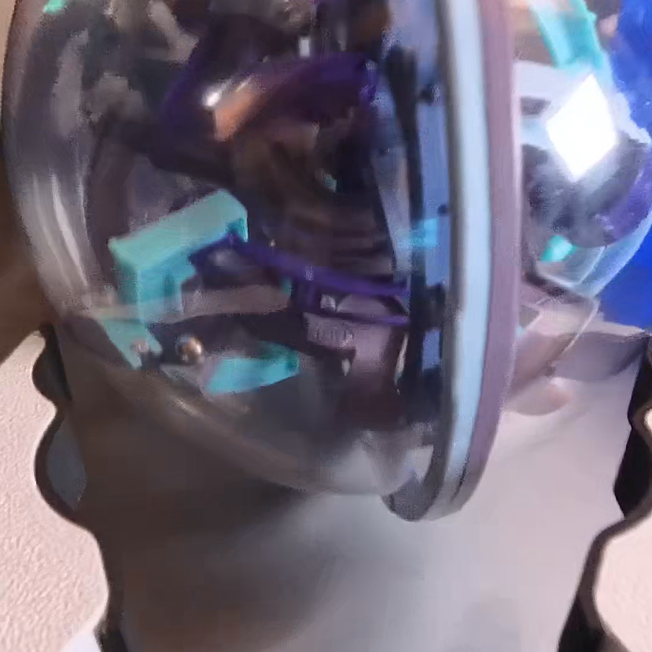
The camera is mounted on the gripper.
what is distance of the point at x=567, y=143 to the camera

Around 9.3 centimeters.

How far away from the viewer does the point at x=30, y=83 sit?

It's roughly 11.3 centimeters from the lens.

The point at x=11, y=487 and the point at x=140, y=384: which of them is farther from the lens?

The point at x=140, y=384.

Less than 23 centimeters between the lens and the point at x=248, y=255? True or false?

True

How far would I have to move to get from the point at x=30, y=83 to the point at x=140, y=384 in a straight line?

The distance is about 5.4 centimeters.

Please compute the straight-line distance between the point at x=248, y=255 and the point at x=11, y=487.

It comes to 4.7 centimeters.

